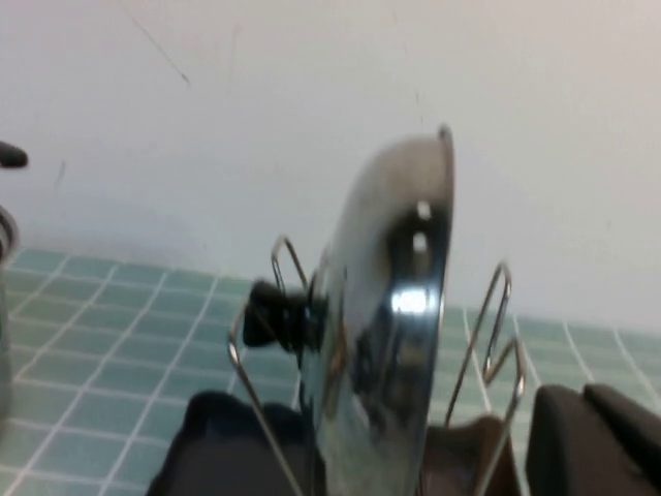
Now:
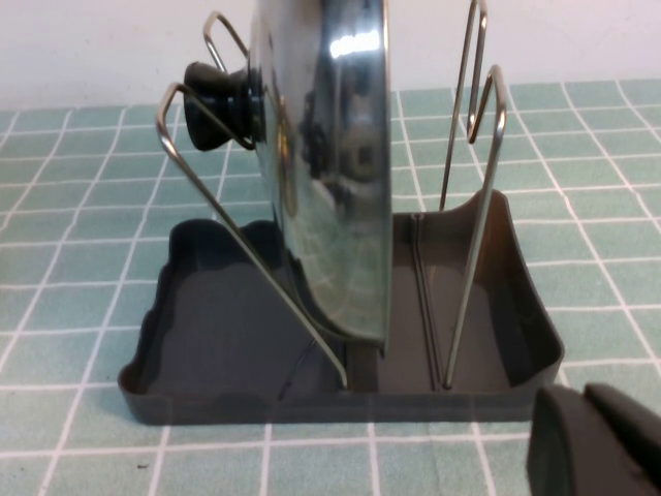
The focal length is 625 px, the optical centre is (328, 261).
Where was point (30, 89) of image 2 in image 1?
[85, 239]
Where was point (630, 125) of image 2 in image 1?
[625, 372]
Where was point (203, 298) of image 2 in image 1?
[207, 469]
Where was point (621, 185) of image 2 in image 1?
hidden
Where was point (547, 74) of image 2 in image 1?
[552, 310]
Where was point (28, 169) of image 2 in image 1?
[66, 311]
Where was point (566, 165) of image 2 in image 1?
hidden
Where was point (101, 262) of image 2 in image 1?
[117, 415]
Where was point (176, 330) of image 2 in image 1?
out of view
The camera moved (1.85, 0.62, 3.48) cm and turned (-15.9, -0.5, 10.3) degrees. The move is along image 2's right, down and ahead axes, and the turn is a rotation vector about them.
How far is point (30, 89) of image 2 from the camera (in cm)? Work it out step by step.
In image 1: (85, 239)
Lens distortion: small
Corrected for the turn = (85, 239) rotated by (15.9, 0.5, -10.3) degrees = (66, 107)
Disparity in x = 66 - 30 = 36 px
Pixels from centre = 66 - 328 = -262 px
Depth = (focal length · move right - pixels from centre · move ahead) / disparity = (625 · 1.85 - (-262) · 3.48) / 36 = (1156.25 - (-911.76)) / 36 = 2068.01 / 36 = 57.4 cm
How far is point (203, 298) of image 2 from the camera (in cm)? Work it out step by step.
In image 1: (207, 469)
Lens distortion: small
Corrected for the turn = (207, 469) rotated by (15.9, 0.5, -10.3) degrees = (241, 306)
Disparity in x = 241 - 203 = 38 px
Pixels from centre = 241 - 328 = -87 px
Depth = (focal length · move right - pixels from centre · move ahead) / disparity = (625 · 1.85 - (-87) · 3.48) / 38 = (1156.25 - (-302.76)) / 38 = 1459.01 / 38 = 38.4 cm
